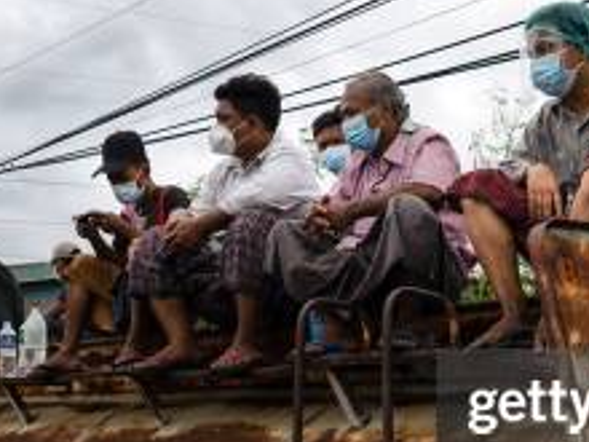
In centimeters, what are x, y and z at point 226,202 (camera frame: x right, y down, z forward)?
(-34, -9, 484)

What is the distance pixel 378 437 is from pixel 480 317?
2.75 feet

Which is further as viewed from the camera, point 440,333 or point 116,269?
point 116,269

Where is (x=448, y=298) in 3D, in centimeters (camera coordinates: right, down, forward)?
(61, 31, 383)

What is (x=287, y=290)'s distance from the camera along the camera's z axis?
413 cm

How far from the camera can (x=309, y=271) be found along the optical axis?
404cm

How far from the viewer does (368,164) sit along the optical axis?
185 inches

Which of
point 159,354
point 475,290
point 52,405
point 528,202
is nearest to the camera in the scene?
point 528,202

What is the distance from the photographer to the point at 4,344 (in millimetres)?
6823

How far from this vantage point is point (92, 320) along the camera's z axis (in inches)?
262

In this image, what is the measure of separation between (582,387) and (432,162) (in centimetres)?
180

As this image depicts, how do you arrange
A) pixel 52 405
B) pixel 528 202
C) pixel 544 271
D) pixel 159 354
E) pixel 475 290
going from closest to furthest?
pixel 544 271 < pixel 528 202 < pixel 159 354 < pixel 52 405 < pixel 475 290

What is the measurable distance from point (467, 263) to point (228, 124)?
145 cm

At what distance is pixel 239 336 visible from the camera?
438 cm

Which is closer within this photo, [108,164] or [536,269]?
[536,269]

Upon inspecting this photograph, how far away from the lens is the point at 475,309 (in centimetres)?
425

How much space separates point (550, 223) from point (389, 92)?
6.33ft

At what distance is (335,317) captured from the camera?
13.5ft

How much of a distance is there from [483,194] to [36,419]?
348 centimetres

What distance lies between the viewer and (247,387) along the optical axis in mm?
4542

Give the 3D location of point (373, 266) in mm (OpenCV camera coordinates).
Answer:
(309, 181, 3813)

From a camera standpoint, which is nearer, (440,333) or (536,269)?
(536,269)

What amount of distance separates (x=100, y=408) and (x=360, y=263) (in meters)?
2.32
